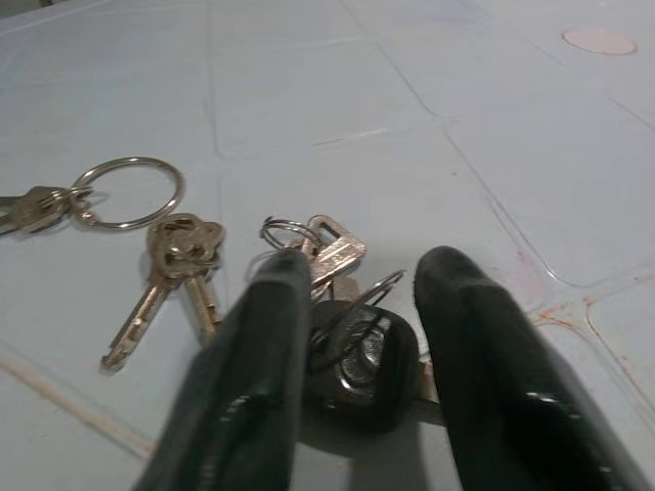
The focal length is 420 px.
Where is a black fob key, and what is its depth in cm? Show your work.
Location: (362, 360)
Edges: (355, 428), (368, 304)
Span in pixels = √((368 − 355)² + (428 − 304)²) = 125 px
Real span ≈ 3.1 cm
Distance = focal length × real span ÷ span in pixels = 420 × 3.1 ÷ 125 = 10.4 cm
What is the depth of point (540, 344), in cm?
6.5
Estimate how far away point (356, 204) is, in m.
0.172
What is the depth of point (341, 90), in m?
0.246
